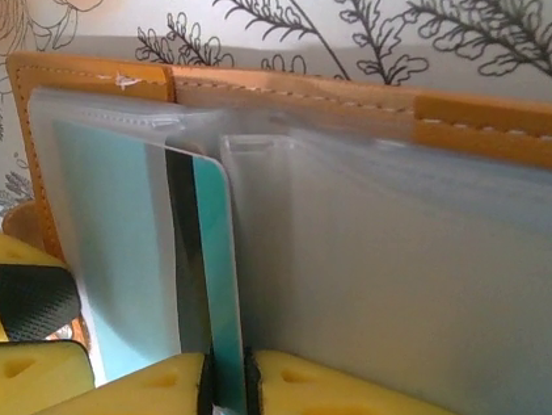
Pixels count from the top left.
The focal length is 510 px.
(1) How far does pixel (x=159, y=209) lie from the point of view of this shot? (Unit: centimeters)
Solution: 9.2 centimeters.
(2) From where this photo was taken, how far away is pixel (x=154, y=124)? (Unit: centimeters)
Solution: 8.6 centimeters.
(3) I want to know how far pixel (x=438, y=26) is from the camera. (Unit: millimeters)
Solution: 63 millimeters.
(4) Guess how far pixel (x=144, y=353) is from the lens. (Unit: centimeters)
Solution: 11.5 centimeters.
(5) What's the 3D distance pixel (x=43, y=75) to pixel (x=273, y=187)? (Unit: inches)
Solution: 2.6 inches.
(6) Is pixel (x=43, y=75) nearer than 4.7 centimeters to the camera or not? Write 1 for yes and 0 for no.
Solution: 0
